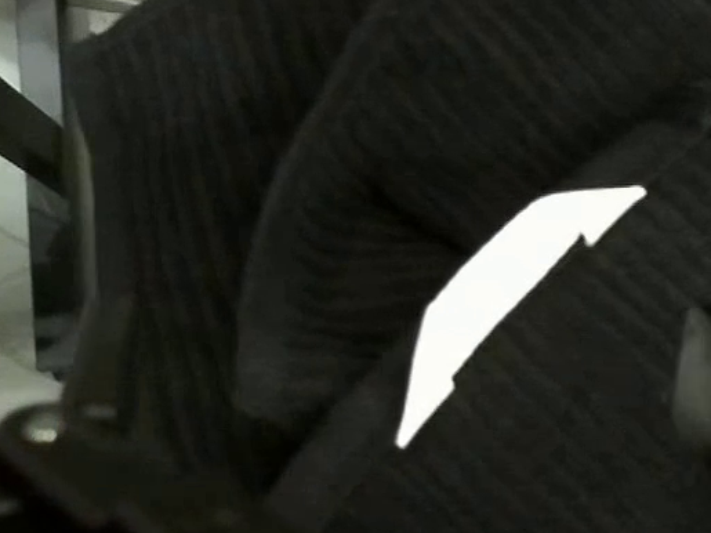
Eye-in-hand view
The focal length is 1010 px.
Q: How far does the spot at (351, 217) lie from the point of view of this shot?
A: Roughly 25.6 cm.
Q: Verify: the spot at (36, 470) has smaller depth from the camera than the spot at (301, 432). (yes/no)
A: Yes.
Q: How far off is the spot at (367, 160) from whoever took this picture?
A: Roughly 25.7 cm.
